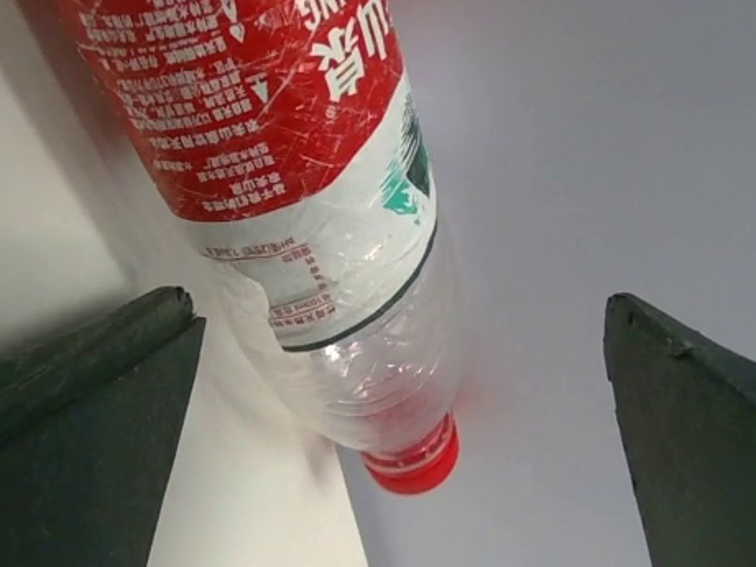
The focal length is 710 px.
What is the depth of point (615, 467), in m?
0.228
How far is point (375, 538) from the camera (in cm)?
28.0
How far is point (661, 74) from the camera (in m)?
0.163
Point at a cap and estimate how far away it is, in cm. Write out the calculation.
Position in the image: (411, 470)
Endpoints: (376, 480), (459, 443)
Size in pixels = √((459 − 376)² + (480 − 443)²) = 91 px
Actual size ≈ 2.8 cm
Distance = focal length × actual size ÷ size in pixels = 710 × 2.8 ÷ 91 = 21.8 cm
